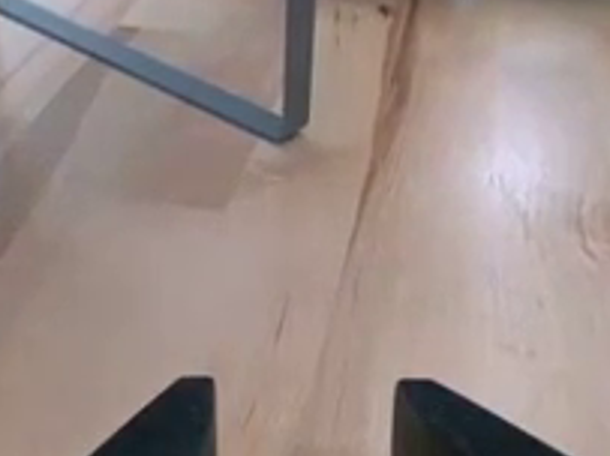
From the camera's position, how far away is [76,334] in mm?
287

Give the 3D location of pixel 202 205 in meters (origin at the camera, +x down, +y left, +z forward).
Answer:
(-0.008, 0.038, 0.350)

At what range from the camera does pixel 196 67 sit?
444 mm

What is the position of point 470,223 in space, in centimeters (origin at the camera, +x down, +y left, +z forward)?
(-0.1, -5.8, 35.2)

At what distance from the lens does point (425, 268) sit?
0.327 meters

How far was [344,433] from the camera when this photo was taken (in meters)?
0.261

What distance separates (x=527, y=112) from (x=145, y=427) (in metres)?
0.359

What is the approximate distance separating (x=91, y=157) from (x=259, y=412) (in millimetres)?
150

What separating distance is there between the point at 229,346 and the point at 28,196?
109 millimetres

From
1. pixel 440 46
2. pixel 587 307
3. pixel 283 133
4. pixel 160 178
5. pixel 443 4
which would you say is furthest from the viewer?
pixel 443 4

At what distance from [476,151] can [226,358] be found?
0.159 m

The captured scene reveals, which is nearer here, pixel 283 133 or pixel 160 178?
pixel 160 178

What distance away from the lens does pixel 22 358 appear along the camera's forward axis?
27.6 centimetres

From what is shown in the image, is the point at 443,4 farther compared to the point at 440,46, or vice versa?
the point at 443,4

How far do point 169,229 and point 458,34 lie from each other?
0.724 ft

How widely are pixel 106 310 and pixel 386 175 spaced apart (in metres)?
0.128

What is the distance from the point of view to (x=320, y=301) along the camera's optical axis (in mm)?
308

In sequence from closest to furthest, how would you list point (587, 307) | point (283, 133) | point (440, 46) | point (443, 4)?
point (587, 307)
point (283, 133)
point (440, 46)
point (443, 4)

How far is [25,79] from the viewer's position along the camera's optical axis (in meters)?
0.427

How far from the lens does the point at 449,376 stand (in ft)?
0.931

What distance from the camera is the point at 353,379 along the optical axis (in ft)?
0.916

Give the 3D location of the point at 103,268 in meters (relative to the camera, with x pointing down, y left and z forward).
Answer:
(0.013, 0.066, 0.315)
